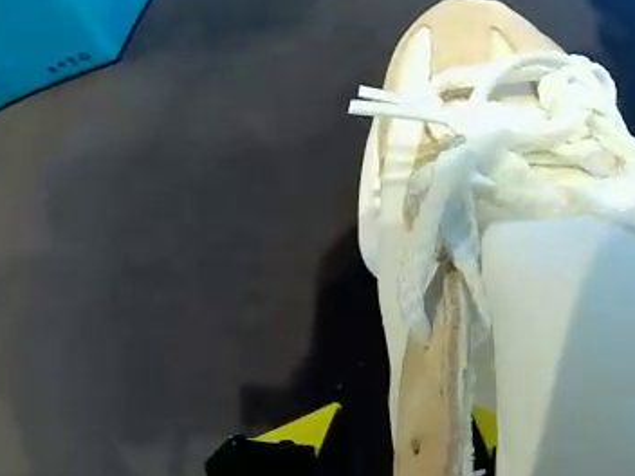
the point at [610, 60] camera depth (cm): 16.5
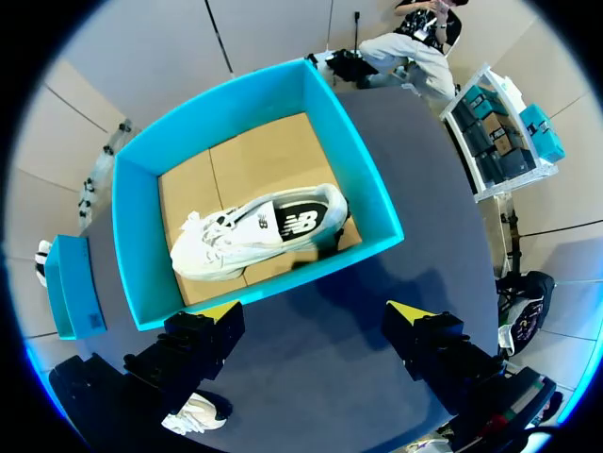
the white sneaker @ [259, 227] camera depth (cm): 23.0
